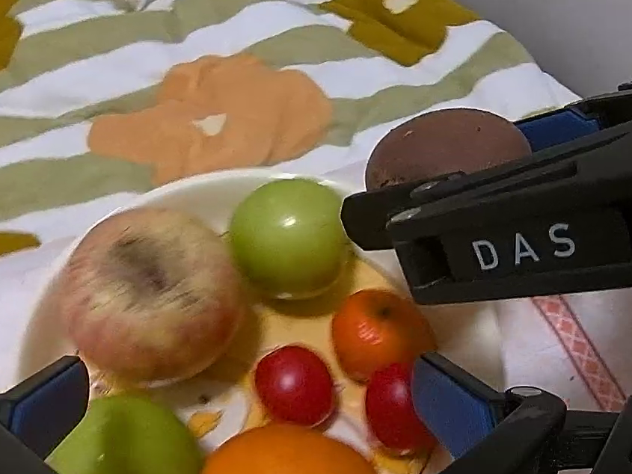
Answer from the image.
[request] From the camera's view, can you rule out the green fruit at (132,457) being to the right of the red tomato at (294,383)? Return JSON.
[reply] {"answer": "yes"}
[request] Splitting the picture with one vertical line so the apple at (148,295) and the red tomato at (294,383) land on different sides, which side gets the red tomato at (294,383): right or left? Return JSON.
[reply] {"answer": "right"}
